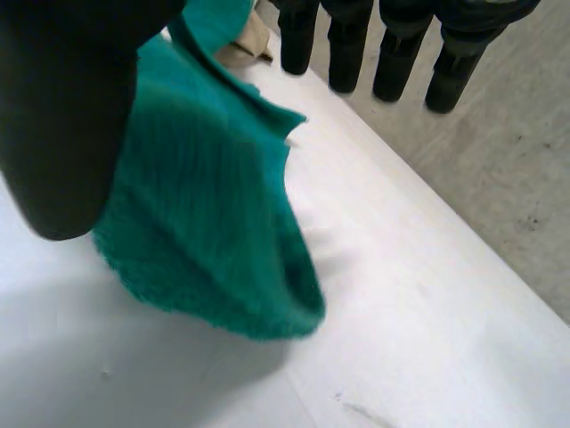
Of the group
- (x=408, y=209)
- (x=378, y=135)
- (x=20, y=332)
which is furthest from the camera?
(x=378, y=135)

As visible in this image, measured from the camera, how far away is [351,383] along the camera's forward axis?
0.640ft

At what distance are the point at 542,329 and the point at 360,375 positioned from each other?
38.1cm

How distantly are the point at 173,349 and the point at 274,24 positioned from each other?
87.3cm

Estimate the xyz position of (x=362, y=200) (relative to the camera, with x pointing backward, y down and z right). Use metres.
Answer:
(-0.393, -0.012, 0.090)

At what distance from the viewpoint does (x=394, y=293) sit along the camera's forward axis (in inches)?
11.40

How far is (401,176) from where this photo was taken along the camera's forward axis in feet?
1.876

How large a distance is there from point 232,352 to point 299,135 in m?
0.308

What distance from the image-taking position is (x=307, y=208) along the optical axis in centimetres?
30.9

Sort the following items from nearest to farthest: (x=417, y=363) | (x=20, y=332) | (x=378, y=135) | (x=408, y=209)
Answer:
1. (x=20, y=332)
2. (x=417, y=363)
3. (x=408, y=209)
4. (x=378, y=135)

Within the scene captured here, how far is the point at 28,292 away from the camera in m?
0.141

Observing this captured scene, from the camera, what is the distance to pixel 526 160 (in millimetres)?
552

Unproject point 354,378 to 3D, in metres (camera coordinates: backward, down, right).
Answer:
(-0.199, 0.095, 0.041)

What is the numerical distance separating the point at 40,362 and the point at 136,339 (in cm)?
3.5

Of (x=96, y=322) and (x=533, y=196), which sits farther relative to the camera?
(x=533, y=196)

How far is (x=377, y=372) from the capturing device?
0.698ft

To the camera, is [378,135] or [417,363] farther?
[378,135]

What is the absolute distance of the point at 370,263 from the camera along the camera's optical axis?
301mm

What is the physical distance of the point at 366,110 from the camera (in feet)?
2.366

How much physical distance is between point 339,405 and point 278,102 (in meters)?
0.382

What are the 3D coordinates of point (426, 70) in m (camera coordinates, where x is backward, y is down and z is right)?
(-0.641, -0.258, 0.265)

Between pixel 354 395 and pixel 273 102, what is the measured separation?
36.6 cm
